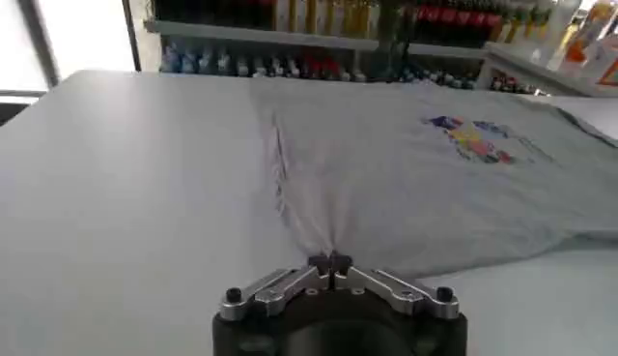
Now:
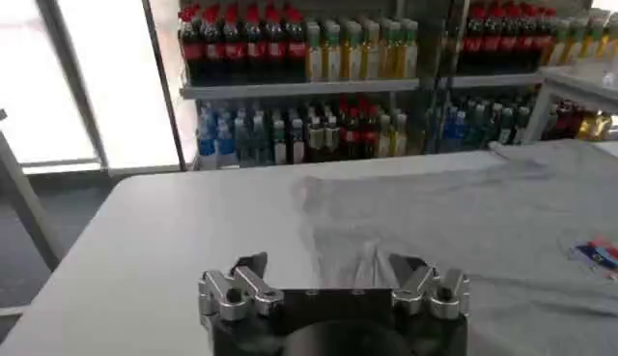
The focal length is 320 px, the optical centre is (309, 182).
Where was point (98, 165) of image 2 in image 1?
hidden
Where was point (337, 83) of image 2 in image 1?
[303, 35]
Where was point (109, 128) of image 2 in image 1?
[66, 61]
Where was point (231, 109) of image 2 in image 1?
[196, 52]
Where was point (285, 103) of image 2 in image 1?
[251, 52]
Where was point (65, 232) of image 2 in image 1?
hidden
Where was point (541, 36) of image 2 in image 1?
[492, 14]
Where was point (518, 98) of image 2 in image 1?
[469, 73]
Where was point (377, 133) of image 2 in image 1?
hidden
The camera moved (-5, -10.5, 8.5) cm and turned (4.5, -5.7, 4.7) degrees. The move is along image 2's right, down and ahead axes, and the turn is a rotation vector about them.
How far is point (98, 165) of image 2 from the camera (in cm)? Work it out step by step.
In image 1: hidden, so can't triangulate
Estimated depth ≈ 184.2 cm
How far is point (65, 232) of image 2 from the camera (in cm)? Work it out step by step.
In image 1: hidden, so can't triangulate
Estimated depth ≈ 156.6 cm
